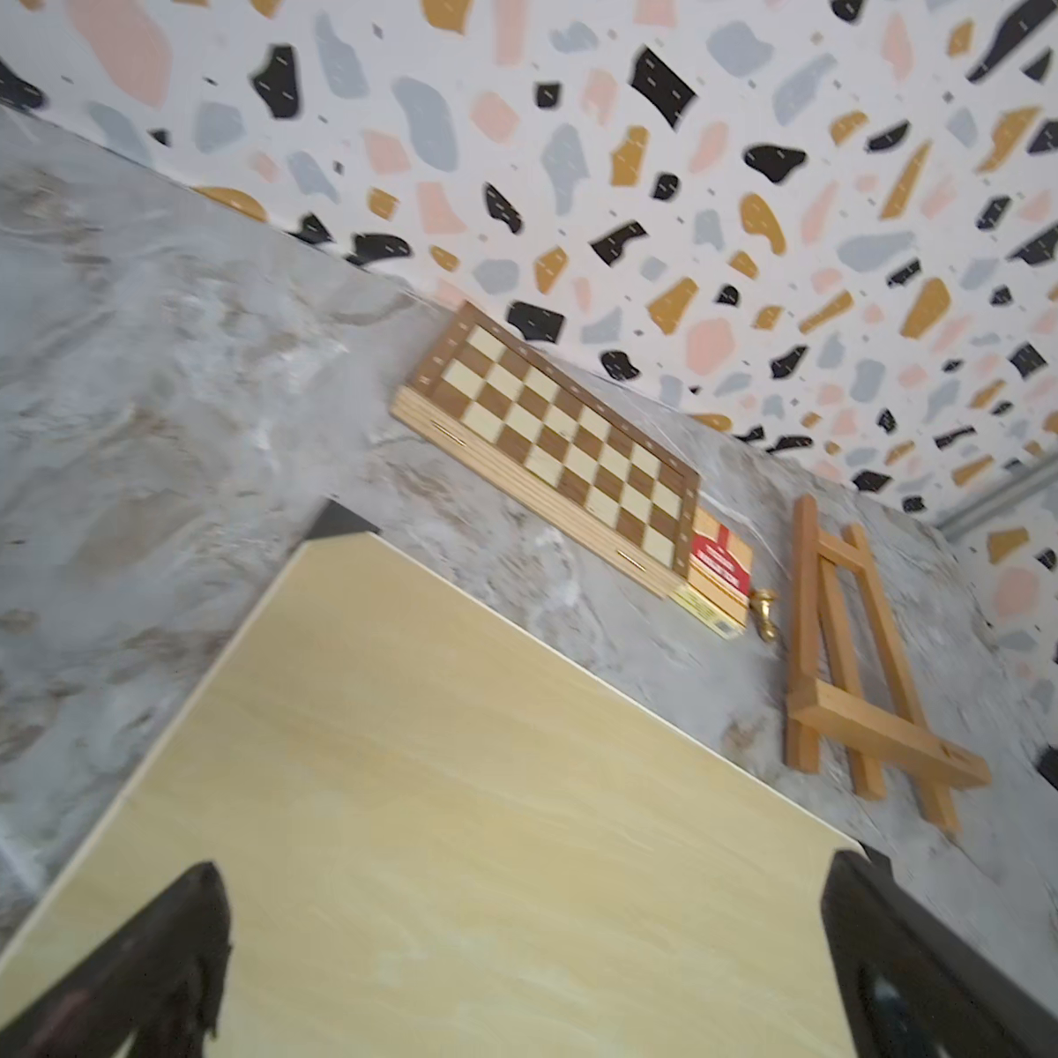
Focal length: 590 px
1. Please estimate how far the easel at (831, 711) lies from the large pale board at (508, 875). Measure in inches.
roughly 10.2 inches
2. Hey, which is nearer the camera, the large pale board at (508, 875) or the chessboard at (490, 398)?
It's the large pale board.
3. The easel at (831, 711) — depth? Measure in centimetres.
Close to 41.7 centimetres.
